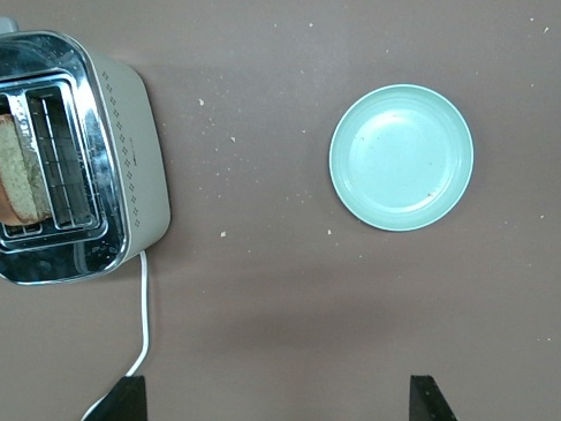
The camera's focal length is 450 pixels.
(1) In standard image coordinates, is the x value of the toaster greater than half the image width? Return JSON.
Solution: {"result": "no"}
(2) Turn this picture through a full turn: is the toaster then on the right or left of it? Return JSON.
Solution: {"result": "left"}
